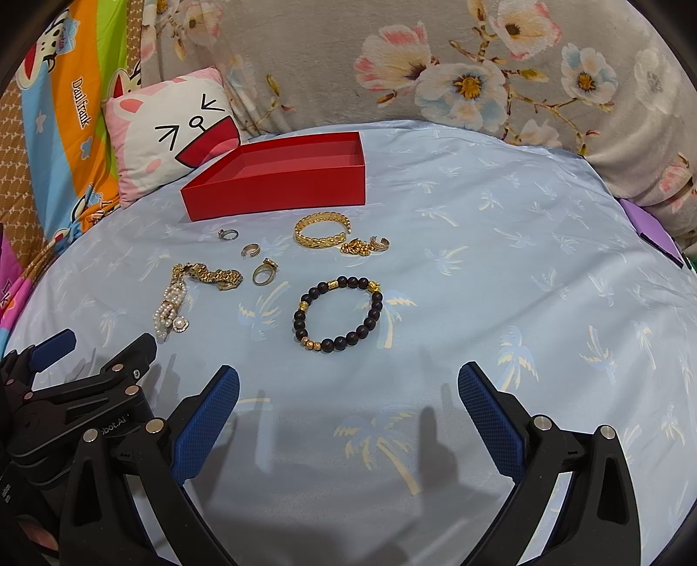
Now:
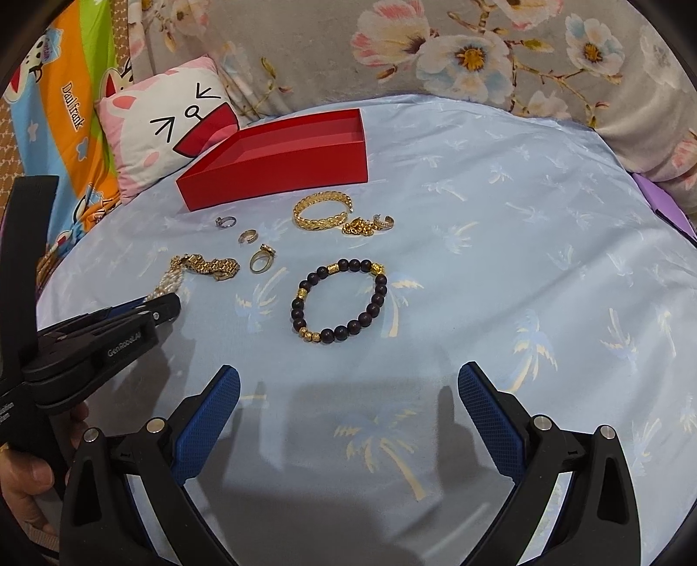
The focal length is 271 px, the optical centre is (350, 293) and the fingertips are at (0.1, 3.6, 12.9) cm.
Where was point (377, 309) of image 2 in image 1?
[373, 323]
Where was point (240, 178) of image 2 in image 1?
[243, 193]
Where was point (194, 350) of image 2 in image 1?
[196, 355]
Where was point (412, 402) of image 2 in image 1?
[406, 405]
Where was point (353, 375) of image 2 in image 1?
[352, 381]
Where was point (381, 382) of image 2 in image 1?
[377, 388]
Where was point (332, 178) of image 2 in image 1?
[331, 199]
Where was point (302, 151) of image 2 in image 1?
[305, 171]
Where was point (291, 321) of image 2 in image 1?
[293, 331]
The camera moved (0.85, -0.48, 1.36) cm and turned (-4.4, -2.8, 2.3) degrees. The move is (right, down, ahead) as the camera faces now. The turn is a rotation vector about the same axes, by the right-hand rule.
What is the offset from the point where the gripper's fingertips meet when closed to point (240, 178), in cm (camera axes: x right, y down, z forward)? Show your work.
Match in image 1: (243, 193)
Lens distortion: too large to triangulate
Estimated depth ≈ 27.7 cm
Right of the camera ≈ -12.8 cm
Down from the camera ≈ -13.4 cm
From the fingertips = (right, down, depth) - fingertips = (-12.8, -13.4, 27.7) - (0.1, 3.6, 12.9) = (-12.9, -17.0, 14.8) cm
Between the fingers? no
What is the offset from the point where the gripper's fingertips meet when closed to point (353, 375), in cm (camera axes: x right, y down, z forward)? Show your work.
Match in image 1: (352, 381)
Lens distortion: small
Without the rotation = (352, 381) rotated by (4.4, 2.8, -2.3) degrees = (368, 358)
Parallax in y = 358 - 375 = -17 px
Pixels from centre = 358 - 293 = 65 px
Depth = (focal length * move down - pixels from centre * move ahead) / parallax = (271 * (-0.48) - 65 * 1.36) / (-17) = (-130.08 - 88.4) / (-17) = -218.48 / (-17) = 12.9 cm
Right of the camera = (x - centre x) * depth / focal length = (353 - 350) * 12.9 / 271 = 0.1 cm
Down from the camera = (y - centre y) * depth / focal length = (375 - 293) * 12.9 / 271 = 3.9 cm
From the fingertips = (right, down, depth) - fingertips = (0.1, 3.9, 12.9) - (0.1, 3.6, 12.9) = (0.0, 0.3, 0.0) cm
Between the fingers? yes
